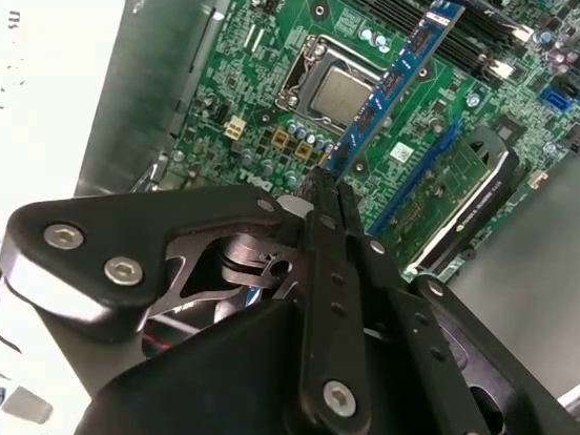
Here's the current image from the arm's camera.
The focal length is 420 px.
please estimate depth for the socket located at (334, 80)
In centimeters, please. Tell me briefly.
Roughly 26.5 centimeters.

Which is the closer of the two, the spot at (8, 192) or the spot at (286, 137)? Tell me briefly.
The spot at (8, 192), I think.

For this image, determine the depth of the spot at (118, 13). In centimeters, please. Tell me briefly.
Estimated at 12.7 centimeters.

I want the one farther from the camera, the spot at (15, 336) or the ram located at (392, 80). Tell me briefly.
The ram located at (392, 80) is the more distant one.

What is the distance between the camera and the spot at (546, 212) (centimeters)? Tell me briefly.
Roughly 28.3 centimeters.

Not the pixel distance, the real one: how far is the socket located at (334, 80) from the ram located at (392, 80) (centimeters)? Tell me briefly.
~9.7 centimeters

